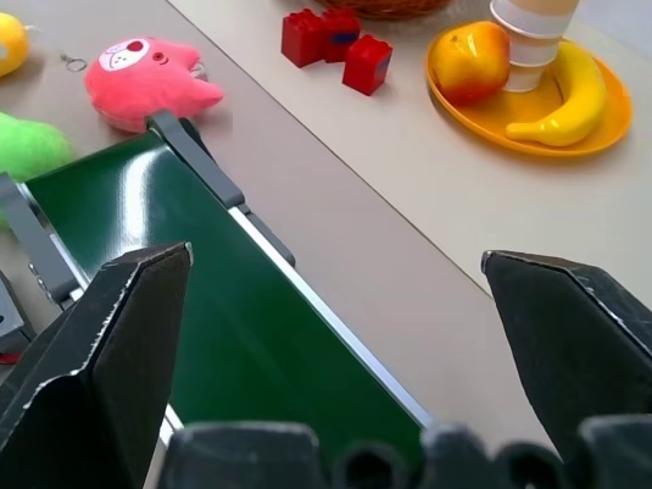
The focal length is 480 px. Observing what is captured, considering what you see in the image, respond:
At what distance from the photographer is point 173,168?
0.279 meters

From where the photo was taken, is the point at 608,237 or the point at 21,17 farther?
the point at 21,17

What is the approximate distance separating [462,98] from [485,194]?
3.74 inches

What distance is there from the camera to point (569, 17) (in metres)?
0.411

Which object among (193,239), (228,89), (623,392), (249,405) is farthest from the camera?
(228,89)

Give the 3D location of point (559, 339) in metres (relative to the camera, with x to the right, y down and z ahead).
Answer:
(0.037, 0.015, 0.078)

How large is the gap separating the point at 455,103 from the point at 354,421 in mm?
318

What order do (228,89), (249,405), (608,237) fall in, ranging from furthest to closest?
(228,89), (608,237), (249,405)

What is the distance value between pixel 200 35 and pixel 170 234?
0.983ft

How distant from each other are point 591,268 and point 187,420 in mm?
173

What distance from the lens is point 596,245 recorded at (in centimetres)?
37.4

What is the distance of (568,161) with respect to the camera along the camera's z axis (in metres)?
0.423

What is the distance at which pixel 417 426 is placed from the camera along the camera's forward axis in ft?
0.698

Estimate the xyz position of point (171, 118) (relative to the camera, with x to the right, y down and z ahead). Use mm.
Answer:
(-96, -78, 294)

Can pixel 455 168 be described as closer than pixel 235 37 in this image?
Yes

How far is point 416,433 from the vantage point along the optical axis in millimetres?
211

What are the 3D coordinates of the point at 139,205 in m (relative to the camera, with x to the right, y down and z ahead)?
(-0.102, -0.022, 0.261)

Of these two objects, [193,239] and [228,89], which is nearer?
[193,239]

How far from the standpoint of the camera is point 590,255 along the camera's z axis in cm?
36.8

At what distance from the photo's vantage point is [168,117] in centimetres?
29.4

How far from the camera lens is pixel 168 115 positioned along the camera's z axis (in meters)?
0.295

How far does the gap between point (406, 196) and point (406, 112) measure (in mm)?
101

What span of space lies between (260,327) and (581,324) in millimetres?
173
